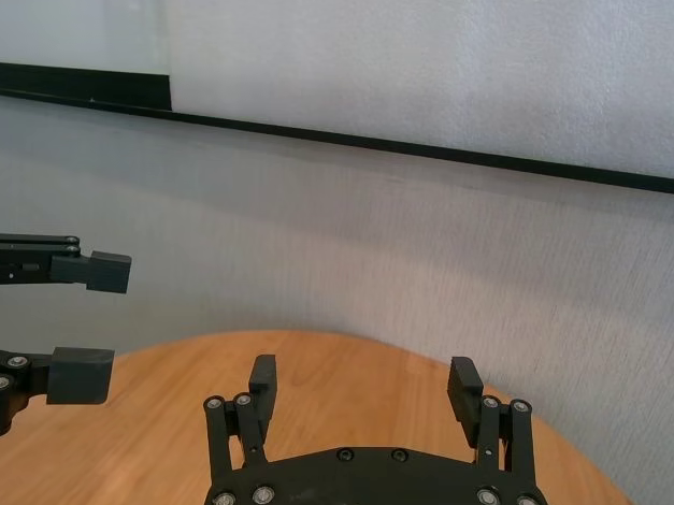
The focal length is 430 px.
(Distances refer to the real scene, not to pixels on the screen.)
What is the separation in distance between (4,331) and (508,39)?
4.812 ft

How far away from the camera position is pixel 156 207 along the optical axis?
683mm

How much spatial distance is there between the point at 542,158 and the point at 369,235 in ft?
0.668

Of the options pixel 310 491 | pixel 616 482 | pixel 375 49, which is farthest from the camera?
pixel 616 482

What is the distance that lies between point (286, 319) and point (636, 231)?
43.1cm

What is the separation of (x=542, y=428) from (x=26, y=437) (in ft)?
1.561

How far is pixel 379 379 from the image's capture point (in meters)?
0.469

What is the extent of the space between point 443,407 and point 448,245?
16.9 centimetres

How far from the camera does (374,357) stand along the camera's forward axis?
50.7 centimetres

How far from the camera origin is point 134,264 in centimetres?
76.6

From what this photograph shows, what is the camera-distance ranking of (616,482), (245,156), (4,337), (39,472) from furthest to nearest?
(4,337)
(245,156)
(616,482)
(39,472)

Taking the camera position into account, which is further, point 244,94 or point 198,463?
point 244,94

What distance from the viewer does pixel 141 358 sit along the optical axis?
476mm

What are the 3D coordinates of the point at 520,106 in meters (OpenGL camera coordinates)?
(0.158, 0.125, -0.363)

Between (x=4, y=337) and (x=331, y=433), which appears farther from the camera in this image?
(x=4, y=337)

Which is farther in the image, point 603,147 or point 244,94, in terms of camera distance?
point 244,94

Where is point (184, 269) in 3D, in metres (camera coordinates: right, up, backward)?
(-0.251, -0.027, -0.695)

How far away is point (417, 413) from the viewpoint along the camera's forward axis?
423 mm

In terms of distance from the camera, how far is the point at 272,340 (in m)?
0.528

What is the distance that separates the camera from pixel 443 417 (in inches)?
16.54

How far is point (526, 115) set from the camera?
363 mm

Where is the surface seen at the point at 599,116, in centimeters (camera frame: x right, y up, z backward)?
(20.9, 10.9, -33.7)

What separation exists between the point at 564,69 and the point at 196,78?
0.418 m
